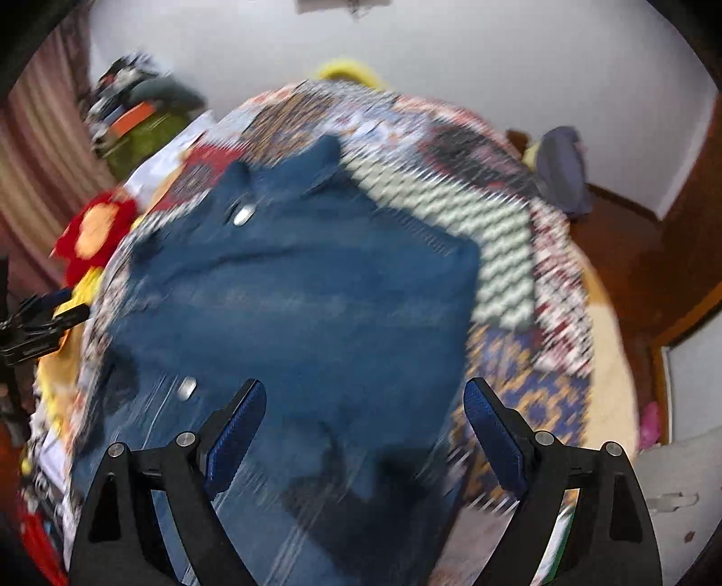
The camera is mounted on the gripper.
Which is the far one, point (215, 156) or the grey bag at (564, 167)?
The grey bag at (564, 167) sits farther back.
Okay, point (580, 161) versus point (419, 290): which one's closer to the camera?
Point (419, 290), I think.
Between the grey bag at (564, 167) and point (152, 163), how far is it (metres)?
That's roughly 1.692 metres.
Roughly how far is point (215, 156) from point (539, 346) in the actual scene (metres)?
It's about 0.660 metres.
